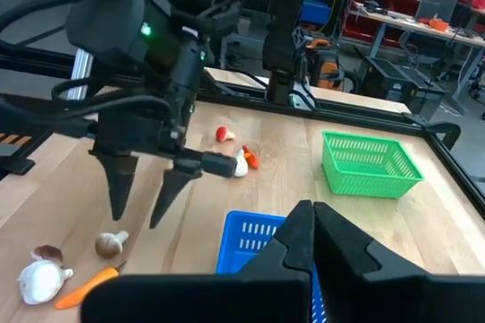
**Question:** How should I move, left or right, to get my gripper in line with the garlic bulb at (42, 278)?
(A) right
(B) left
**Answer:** B

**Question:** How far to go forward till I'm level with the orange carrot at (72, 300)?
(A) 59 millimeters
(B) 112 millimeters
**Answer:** B

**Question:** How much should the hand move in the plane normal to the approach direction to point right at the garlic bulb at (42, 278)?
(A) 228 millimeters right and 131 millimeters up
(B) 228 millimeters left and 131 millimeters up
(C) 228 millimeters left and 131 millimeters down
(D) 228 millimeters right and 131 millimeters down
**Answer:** C

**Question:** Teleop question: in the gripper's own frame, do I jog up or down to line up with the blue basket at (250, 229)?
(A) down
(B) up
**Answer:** A

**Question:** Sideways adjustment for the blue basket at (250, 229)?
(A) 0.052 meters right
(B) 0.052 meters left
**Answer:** B

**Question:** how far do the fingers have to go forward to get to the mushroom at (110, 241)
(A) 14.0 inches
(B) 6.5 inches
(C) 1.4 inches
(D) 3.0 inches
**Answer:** B

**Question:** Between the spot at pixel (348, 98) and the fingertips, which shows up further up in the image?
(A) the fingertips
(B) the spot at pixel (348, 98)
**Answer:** B

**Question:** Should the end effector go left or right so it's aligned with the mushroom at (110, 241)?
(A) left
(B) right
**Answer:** A

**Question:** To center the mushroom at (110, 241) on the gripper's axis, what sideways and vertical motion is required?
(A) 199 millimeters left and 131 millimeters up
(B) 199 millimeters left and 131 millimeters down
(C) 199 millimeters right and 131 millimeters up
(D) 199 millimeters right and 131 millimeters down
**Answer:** B

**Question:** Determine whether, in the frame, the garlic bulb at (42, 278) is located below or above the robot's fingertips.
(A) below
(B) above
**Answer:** A

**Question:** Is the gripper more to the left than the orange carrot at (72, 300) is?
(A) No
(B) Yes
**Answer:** A

